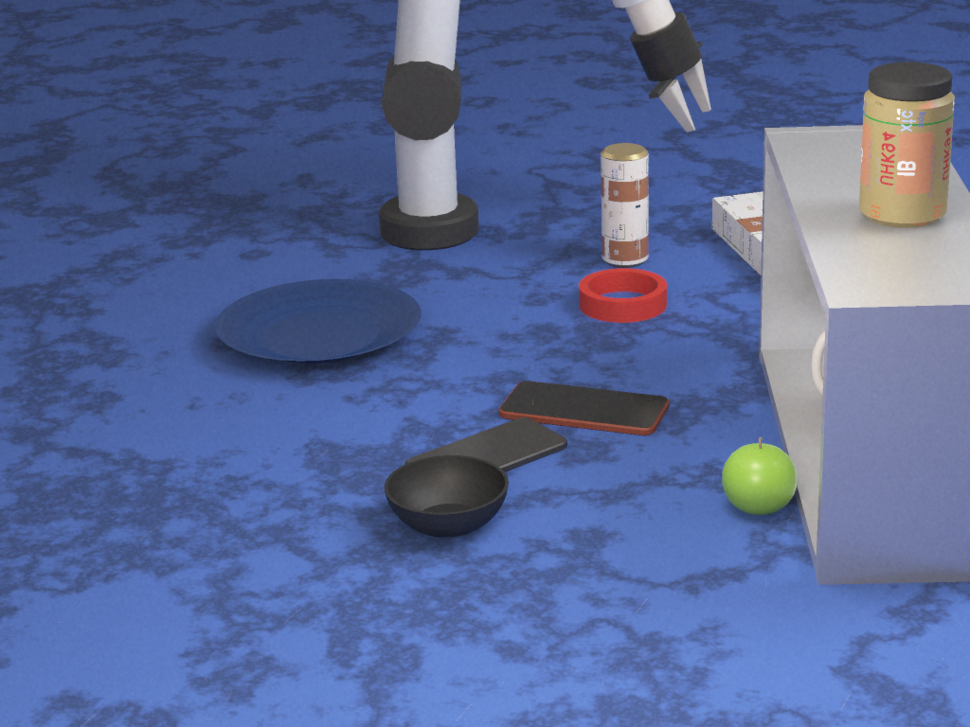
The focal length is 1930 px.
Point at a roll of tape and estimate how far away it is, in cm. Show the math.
Location: (622, 306)
Endpoints: (579, 295), (666, 295)
Size in pixels = 666 - 579 = 87 px
Actual size ≈ 9.3 cm
Distance = focal length * actual size / size in pixels = 1930 * 9.3 / 87 = 206.3 cm
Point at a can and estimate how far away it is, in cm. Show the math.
Location: (624, 204)
Endpoints: (624, 143), (625, 267)
Size in pixels = sqrt((625 - 624)^2 + (267 - 143)^2) = 124 px
Actual size ≈ 14.1 cm
Distance = focal length * actual size / size in pixels = 1930 * 14.1 / 124 = 219.5 cm
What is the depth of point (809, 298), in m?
1.92
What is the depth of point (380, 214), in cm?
229.4
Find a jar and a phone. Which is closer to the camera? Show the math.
Jar: at (907, 144), depth ≈ 157.0 cm
Phone: at (585, 407), depth ≈ 185.2 cm
Compare the depths: 157.0 < 185.2
Closer: jar
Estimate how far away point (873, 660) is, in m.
1.46
